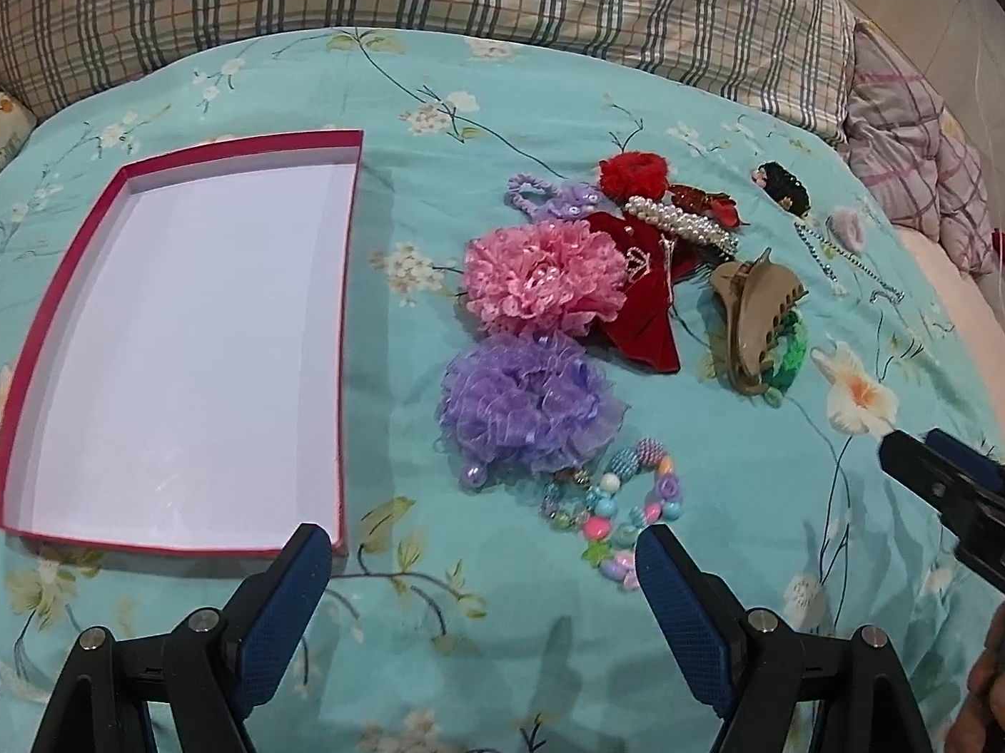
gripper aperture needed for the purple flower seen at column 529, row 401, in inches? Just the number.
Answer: 2.8
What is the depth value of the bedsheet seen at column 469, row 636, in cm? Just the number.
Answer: 15.9
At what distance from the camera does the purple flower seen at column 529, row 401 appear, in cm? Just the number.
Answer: 18.8
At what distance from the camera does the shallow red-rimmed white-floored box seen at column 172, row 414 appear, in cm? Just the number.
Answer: 18.4
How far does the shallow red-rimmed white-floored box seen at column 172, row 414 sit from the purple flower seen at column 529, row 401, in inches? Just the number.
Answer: 7.0
